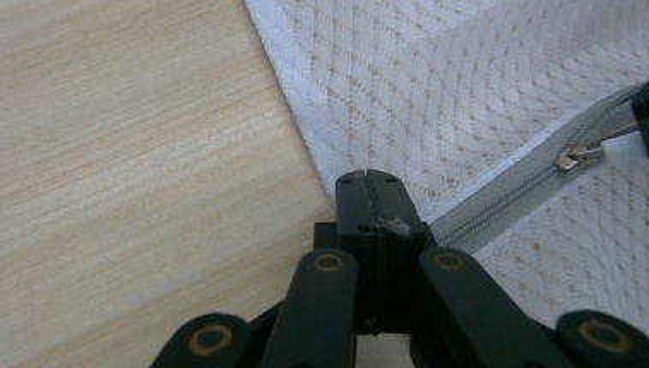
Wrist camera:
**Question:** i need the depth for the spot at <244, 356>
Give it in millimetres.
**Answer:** Looks like 53 millimetres.

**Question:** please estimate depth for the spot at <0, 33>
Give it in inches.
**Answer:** It's 4.3 inches away.

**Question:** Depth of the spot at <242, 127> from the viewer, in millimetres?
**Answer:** The depth is 114 millimetres.

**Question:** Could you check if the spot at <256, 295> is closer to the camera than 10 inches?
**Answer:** Yep

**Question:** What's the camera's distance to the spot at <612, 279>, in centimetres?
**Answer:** The spot at <612, 279> sits about 12.2 centimetres away.

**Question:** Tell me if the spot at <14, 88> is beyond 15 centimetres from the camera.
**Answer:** Nope

